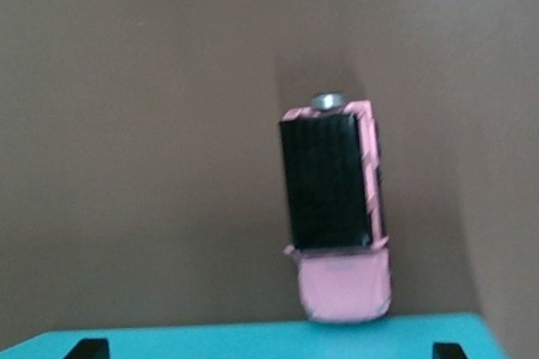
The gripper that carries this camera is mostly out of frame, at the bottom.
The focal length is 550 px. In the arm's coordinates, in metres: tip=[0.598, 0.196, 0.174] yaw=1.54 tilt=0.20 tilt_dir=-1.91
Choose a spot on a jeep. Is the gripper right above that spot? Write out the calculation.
Jeep: pixel (337, 202)
Going straight down, the gripper lands at: (335, 254)
Gap right in the picture ≈ 0.002 m
Gap up in the picture ≈ 0.029 m
Picture right, in the arm's axes = (cos(yaw), sin(yaw)) = (cos(1.54), sin(1.54)) = (0.031, 1.000)
Picture up, in the arm's axes = (-sin(yaw), cos(yaw)) = (-1.000, 0.031)
Move = gap right * picture right + gap up * picture up = 0.002 * (0.031, 1.000) + 0.029 * (-1.000, 0.031) = (-0.029, 0.003) m
New position = tip + move = (0.598, 0.196) + (-0.029, 0.003) = (0.569, 0.199) m
Length of the move = sqrt((-0.029)^2 + 0.003^2) = 0.029 m
Lined up (within 0.02 m)? 0.029 >= 0.02, so no
